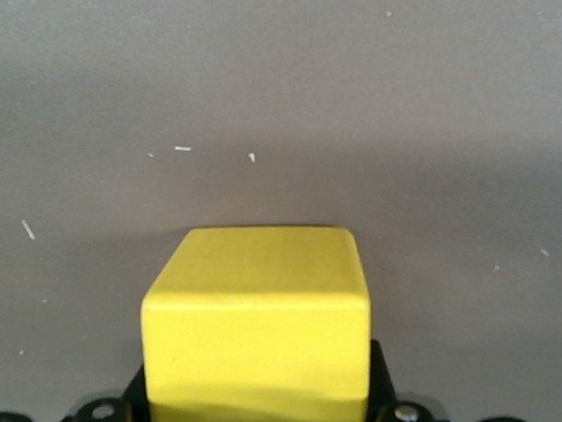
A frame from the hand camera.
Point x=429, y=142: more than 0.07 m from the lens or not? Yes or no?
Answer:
Yes.
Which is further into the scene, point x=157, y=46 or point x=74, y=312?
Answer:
Point x=74, y=312 sits farther back.
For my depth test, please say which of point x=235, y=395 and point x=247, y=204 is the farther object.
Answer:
Point x=247, y=204, I'd say.
